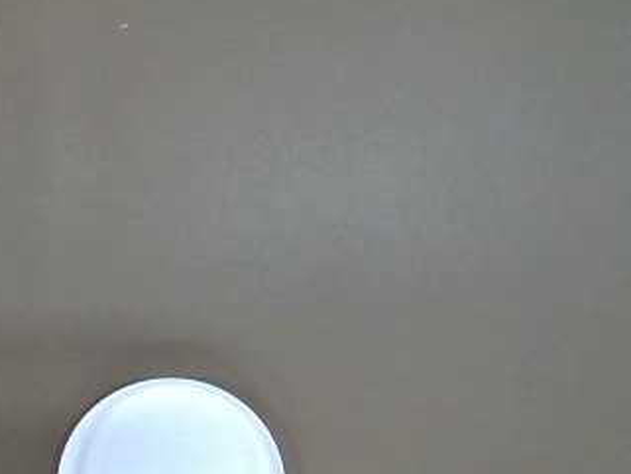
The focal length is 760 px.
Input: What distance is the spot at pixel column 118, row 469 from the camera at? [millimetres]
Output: 595
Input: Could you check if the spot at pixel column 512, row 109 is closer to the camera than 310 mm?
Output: No
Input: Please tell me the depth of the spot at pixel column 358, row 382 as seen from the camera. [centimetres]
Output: 62.6
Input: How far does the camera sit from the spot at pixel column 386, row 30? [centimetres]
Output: 63.3
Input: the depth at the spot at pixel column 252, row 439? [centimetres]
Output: 60.8
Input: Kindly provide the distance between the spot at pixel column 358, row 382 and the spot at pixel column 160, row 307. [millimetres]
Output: 173
